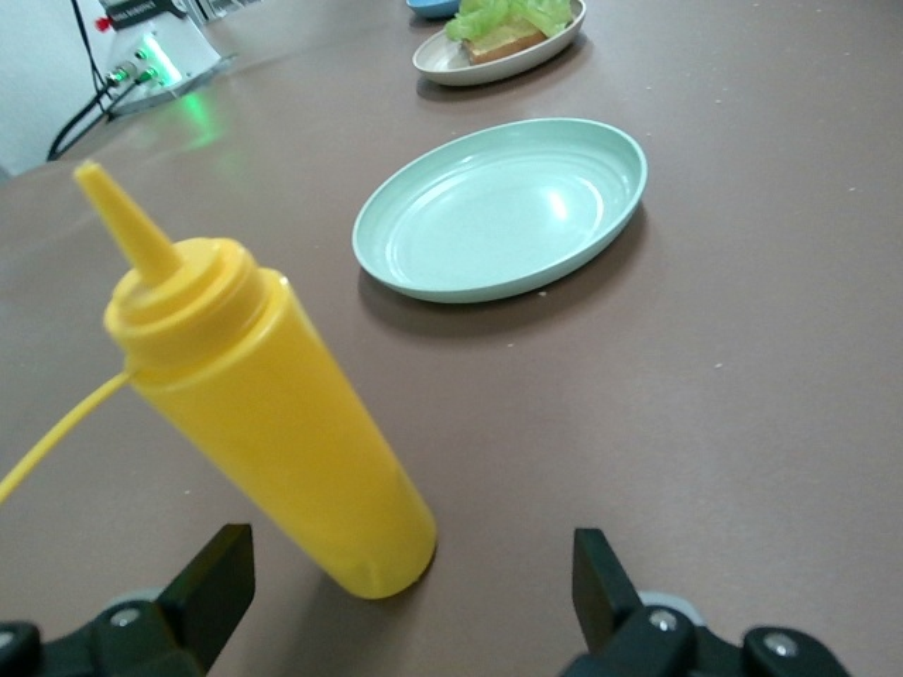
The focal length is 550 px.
**Can you tell how far the yellow squeeze bottle at pixel (267, 409) is from the camera? Use a full sentence.**
The distance between the lens and the yellow squeeze bottle at pixel (267, 409) is 13.9 cm.

**You're trying to reach the mint green plate at pixel (501, 212). Move left or right? Use a full sentence.**
The lateral correction needed for the mint green plate at pixel (501, 212) is to the right.

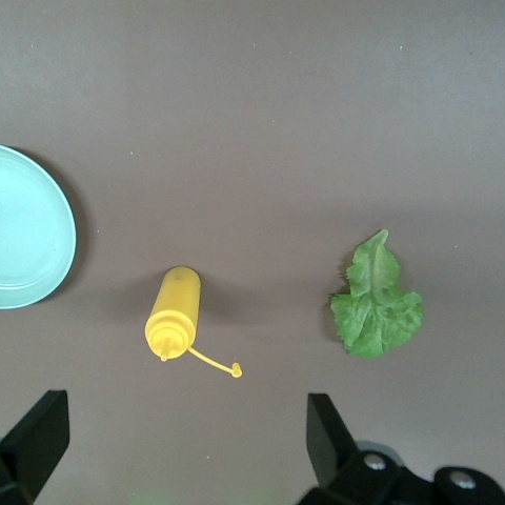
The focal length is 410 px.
**Can you tell how far the green lettuce leaf is from the camera? Use a full sentence.**
The distance between the lens and the green lettuce leaf is 51.8 cm.

**You're trying to reach the green lettuce leaf. Move left or right? Use a full sentence.**
The lateral correction needed for the green lettuce leaf is to the right.

